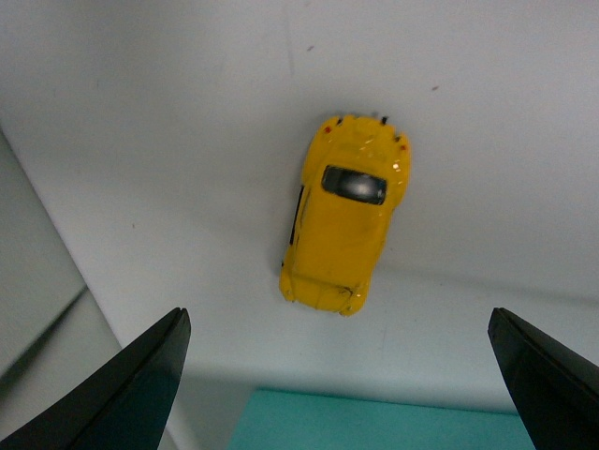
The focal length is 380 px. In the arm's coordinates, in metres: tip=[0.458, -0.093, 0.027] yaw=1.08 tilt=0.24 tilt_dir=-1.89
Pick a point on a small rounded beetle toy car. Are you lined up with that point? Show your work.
Small rounded beetle toy car: at (357, 166)
Where the gripper would land: (355, 206)
Error right in the picture ≈ -0.003 m
Error up in the picture ≈ 0.013 m
Picture right, in the arm's axes = (cos(yaw), sin(yaw)) = (cos(1.08), sin(1.08)) = (0.471, 0.882)
Picture up, in the arm's axes = (-sin(yaw), cos(yaw)) = (-0.882, 0.471)
Move = error right × picture right + error up × picture up = -0.003 × (0.471, 0.882) + 0.013 × (-0.882, 0.471) = (-0.013, 0.003) m
New position = tip + move = (0.458, -0.093) + (-0.013, 0.003) = (0.445, -0.090) m
Distance to move = √((-0.013)² + 0.003²) = 0.013 m
Lined up (within 0.02 m)? 0.013 < 0.02, so yes
